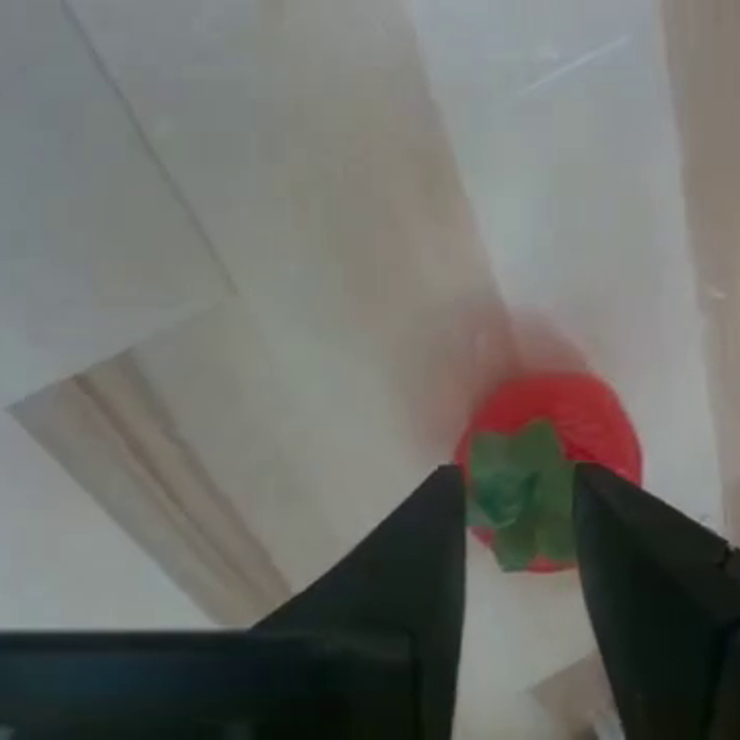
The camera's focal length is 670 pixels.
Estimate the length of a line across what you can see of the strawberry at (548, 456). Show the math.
True size ≈ 3.9 cm
Edges: (531, 378), (572, 566)
Size in the image = √((572 - 531)² + (566 - 378)²) = 192 px
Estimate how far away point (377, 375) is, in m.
0.133
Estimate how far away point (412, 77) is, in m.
0.108
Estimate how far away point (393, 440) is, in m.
0.142
